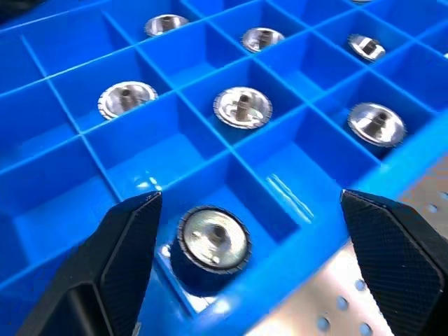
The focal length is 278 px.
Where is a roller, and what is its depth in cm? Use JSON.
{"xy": [212, 242], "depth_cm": 11.9}
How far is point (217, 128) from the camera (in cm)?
16.9
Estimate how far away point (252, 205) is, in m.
0.15
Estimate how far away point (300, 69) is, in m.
0.21
